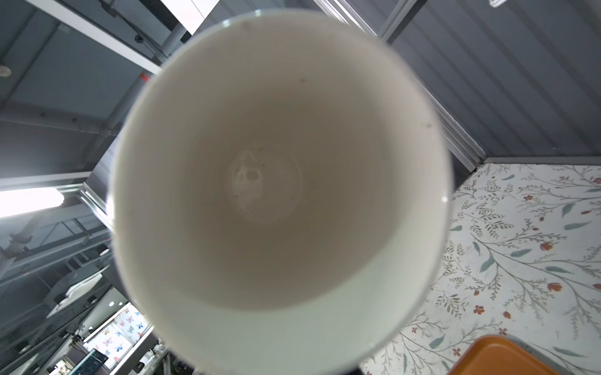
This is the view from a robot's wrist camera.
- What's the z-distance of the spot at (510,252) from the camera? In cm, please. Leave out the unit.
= 39.6
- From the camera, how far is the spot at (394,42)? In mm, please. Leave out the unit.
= 607
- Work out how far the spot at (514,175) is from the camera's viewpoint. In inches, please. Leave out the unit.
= 20.1
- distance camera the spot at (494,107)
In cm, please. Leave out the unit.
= 51.4
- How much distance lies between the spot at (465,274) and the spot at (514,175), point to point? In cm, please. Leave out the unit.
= 27.8
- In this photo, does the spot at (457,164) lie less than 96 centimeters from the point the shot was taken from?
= yep
